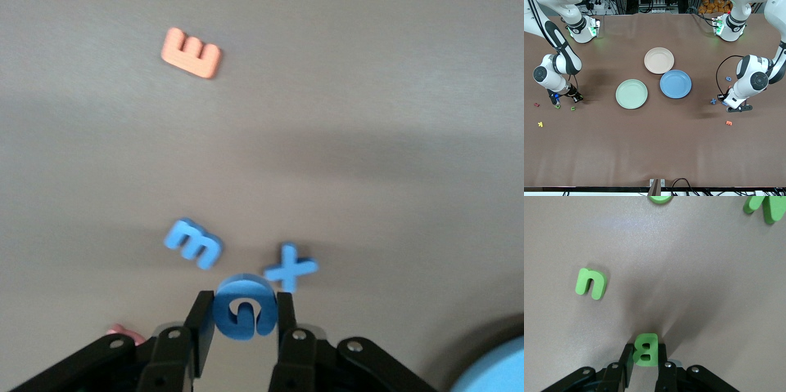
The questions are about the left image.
**Across, is the round blue letter at <242, 314> bigger than 0.01 metres? Answer in JSON.**
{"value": true}

**What's the z-distance of the round blue letter at <242, 314> from the camera? [meters] A rough figure will do. Answer in JSON.**
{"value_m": 0.15}

